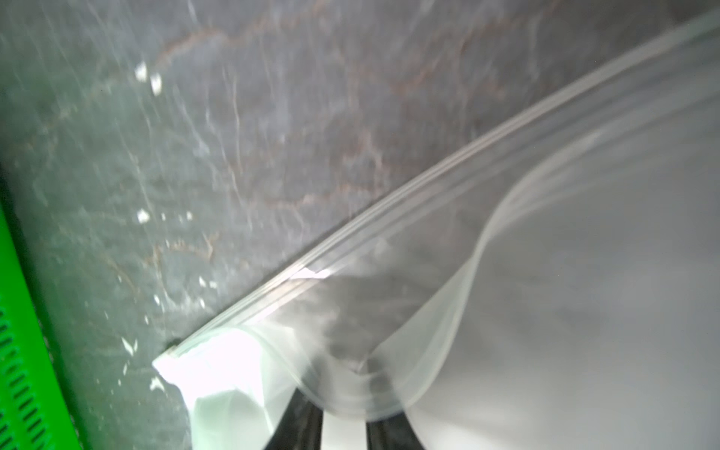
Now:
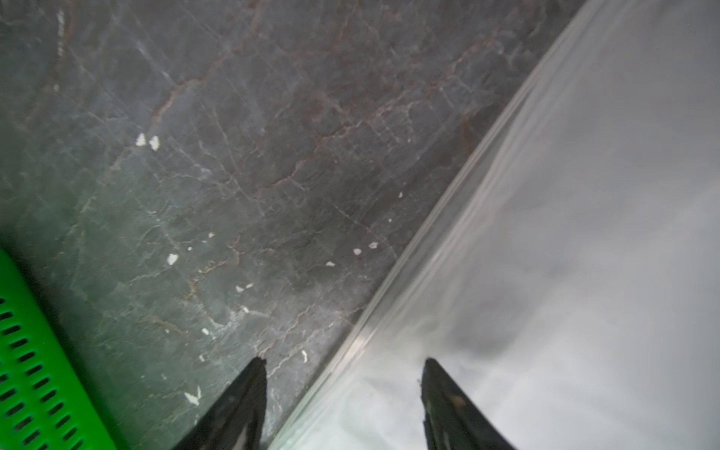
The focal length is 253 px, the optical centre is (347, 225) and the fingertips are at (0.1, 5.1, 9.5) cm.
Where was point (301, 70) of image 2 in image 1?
[354, 94]
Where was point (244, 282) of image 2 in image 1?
[209, 279]
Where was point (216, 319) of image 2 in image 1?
[171, 295]
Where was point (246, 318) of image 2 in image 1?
[200, 311]
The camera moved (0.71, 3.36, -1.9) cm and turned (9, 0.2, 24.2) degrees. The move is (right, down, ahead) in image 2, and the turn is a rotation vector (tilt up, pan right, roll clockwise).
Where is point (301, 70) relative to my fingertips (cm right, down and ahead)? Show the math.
Same point in image 1: (354, 94)
Lens distortion: small
Without the rotation = (354, 94) rotated by (-9, -0.2, -24.2) degrees = (310, 148)
Parallax in y = 148 - 70 = 78 px
Pixels from centre = 148 - 225 = -77 px
Depth = (focal length × move down - pixels from centre × move ahead) / parallax = (253 × 3.36 - (-77) × (-1.9)) / 78 = (850.08 - 146.3) / 78 = 703.78 / 78 = 9.0 cm
Right of the camera ≈ -1.6 cm
Down from the camera ≈ -5.2 cm
Offset = (right, down, depth) - fingertips = (-1.6, -5.2, 9.0) - (0.1, 5.1, 9.5) = (-1.7, -10.3, -0.5) cm
Is that point where the fingertips would close? no
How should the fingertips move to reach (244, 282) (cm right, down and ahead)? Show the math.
Same point in image 1: (209, 279)
Lens distortion: small
Without the rotation = (209, 279) rotated by (-9, -0.2, -24.2) degrees = (244, 378)
Parallax in y = 378 - 282 = 96 px
Pixels from centre = 378 - 225 = 153 px
Depth = (focal length × move down - pixels from centre × move ahead) / parallax = (253 × 3.36 - 153 × (-1.9)) / 96 = (850.08 - (-290.7)) / 96 = 1140.78 / 96 = 11.9 cm
Right of the camera ≈ -4.8 cm
Down from the camera ≈ 2.5 cm
Offset = (right, down, depth) - fingertips = (-4.8, 2.5, 11.9) - (0.1, 5.1, 9.5) = (-4.9, -2.6, 2.4) cm
Is that point where the fingertips would close? no
